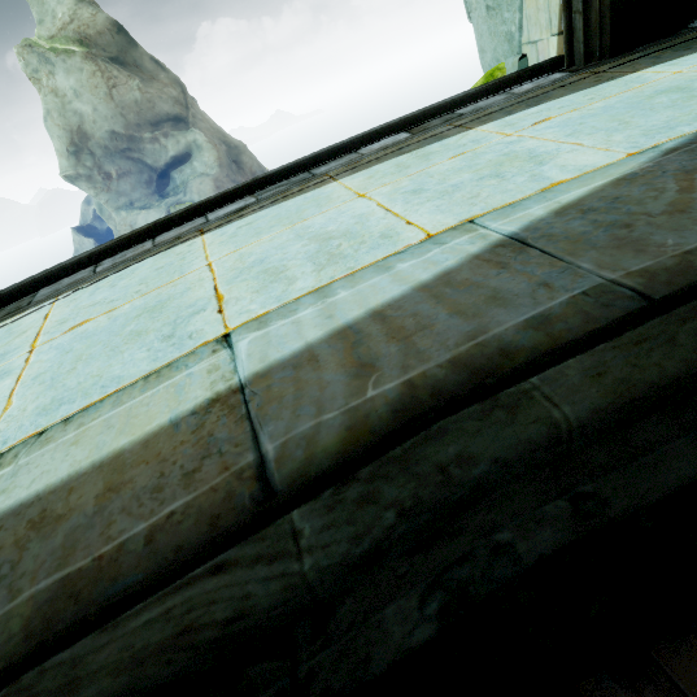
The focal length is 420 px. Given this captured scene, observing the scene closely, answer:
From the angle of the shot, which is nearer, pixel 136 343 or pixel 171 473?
pixel 171 473

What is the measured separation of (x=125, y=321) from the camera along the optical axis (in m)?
1.76

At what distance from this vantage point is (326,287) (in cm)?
130

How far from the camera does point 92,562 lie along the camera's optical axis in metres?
0.70

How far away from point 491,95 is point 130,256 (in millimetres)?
3279

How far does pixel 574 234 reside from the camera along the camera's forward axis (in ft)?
3.35

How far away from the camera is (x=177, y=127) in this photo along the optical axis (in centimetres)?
3755

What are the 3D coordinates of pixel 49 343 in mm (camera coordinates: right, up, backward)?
(-1336, 26, -1885)

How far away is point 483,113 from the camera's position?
2.90 m

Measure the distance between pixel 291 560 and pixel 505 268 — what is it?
81cm

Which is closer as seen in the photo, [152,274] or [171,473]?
[171,473]

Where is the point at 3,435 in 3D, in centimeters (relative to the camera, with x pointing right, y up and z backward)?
(-101, -25, -124)

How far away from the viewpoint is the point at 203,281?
1.85m

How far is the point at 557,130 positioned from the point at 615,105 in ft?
0.99

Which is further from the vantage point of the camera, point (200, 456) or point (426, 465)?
point (200, 456)

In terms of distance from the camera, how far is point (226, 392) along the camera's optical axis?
994mm

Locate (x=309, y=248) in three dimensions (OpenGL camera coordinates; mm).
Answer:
(-160, 413, -1696)

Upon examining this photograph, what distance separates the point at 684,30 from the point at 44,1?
49272 millimetres

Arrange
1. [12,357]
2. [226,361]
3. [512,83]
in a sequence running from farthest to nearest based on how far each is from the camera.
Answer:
[512,83]
[12,357]
[226,361]

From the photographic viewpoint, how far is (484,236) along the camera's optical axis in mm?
1194

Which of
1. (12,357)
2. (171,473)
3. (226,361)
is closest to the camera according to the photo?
(171,473)

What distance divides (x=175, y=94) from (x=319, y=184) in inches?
1725

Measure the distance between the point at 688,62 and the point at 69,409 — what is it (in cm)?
316
